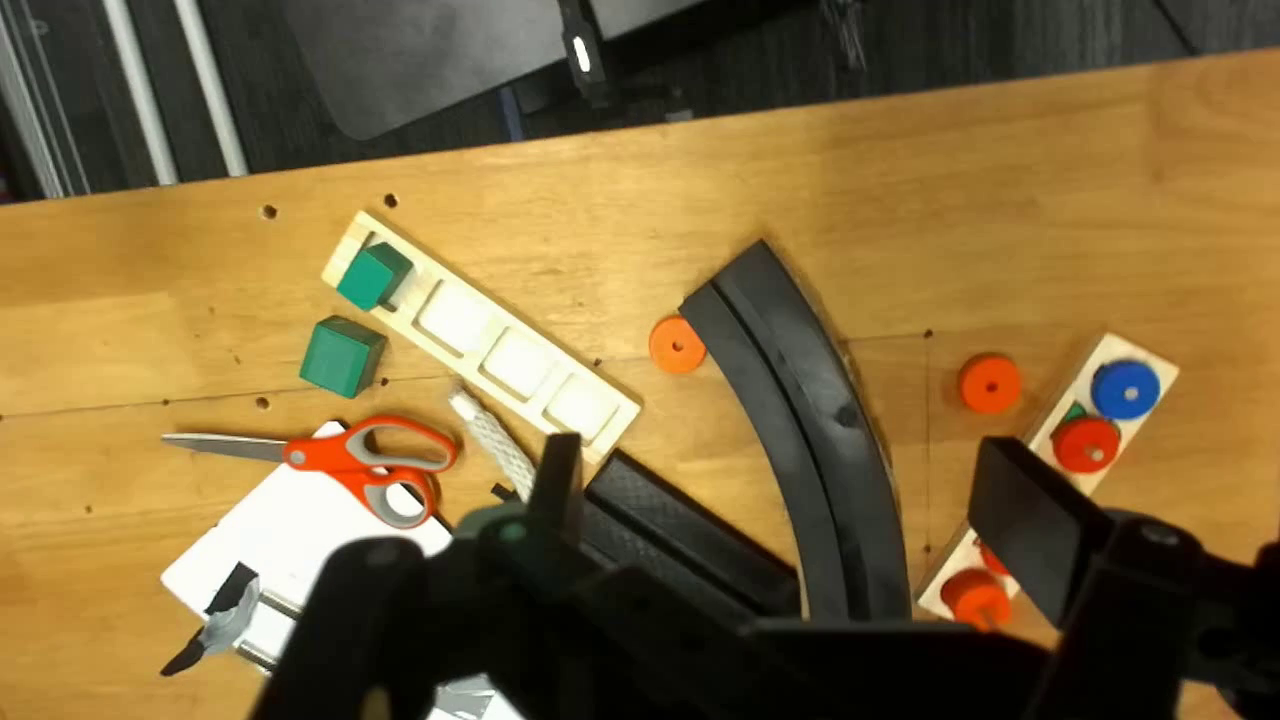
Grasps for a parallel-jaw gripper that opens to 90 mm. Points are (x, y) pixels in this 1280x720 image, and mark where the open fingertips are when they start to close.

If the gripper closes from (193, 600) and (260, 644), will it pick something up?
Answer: Yes

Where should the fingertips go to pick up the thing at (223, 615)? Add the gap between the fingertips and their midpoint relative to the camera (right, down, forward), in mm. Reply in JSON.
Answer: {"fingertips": [[190, 608], [250, 653]], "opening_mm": 55, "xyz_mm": [-314, 199, 547]}

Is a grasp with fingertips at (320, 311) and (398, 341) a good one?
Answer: Yes

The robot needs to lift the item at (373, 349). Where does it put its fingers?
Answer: [[301, 330], [400, 375]]

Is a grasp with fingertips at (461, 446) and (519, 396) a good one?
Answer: No

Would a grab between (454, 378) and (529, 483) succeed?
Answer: Yes

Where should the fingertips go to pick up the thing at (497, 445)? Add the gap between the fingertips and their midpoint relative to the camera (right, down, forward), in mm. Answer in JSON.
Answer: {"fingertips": [[450, 379], [541, 474]], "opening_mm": 90, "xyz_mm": [-100, 44, 502]}

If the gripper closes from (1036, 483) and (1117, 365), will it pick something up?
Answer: No

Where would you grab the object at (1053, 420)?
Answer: [[1047, 378], [1148, 428]]

